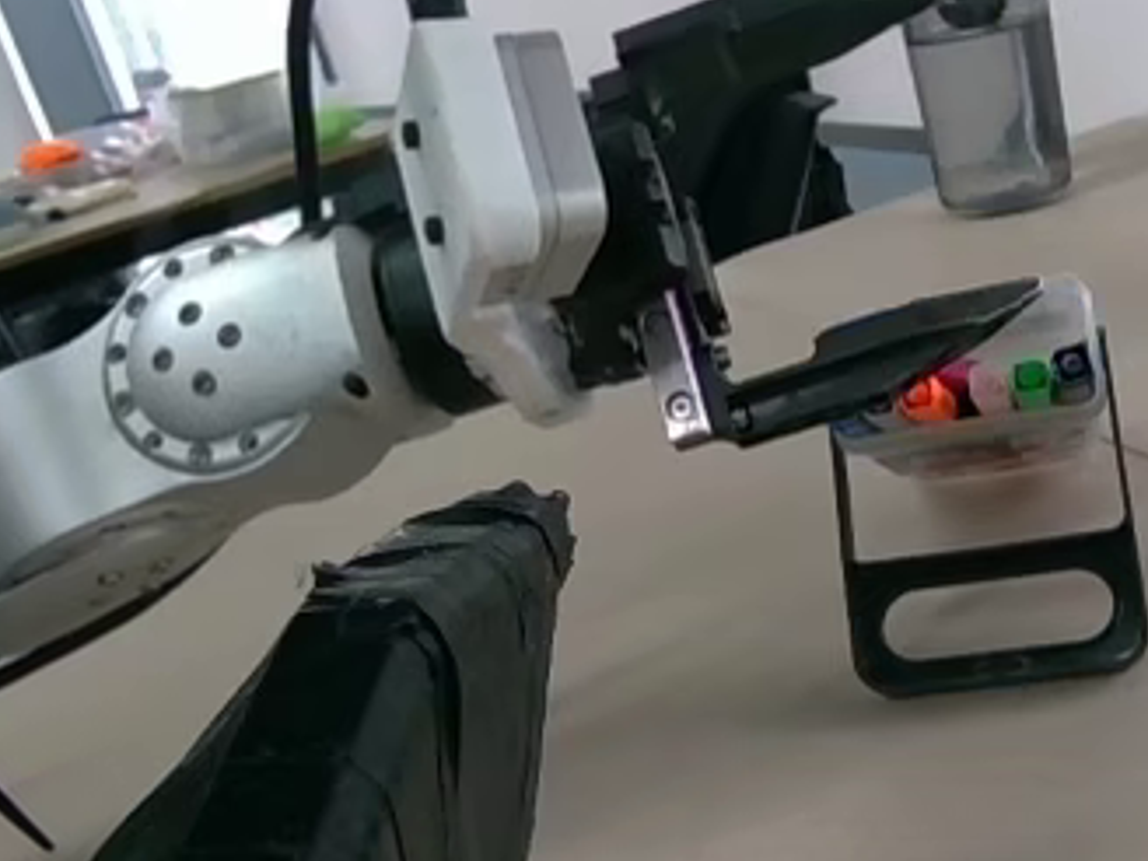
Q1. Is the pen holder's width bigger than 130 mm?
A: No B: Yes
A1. A: No

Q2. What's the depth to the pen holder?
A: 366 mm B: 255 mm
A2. A: 366 mm

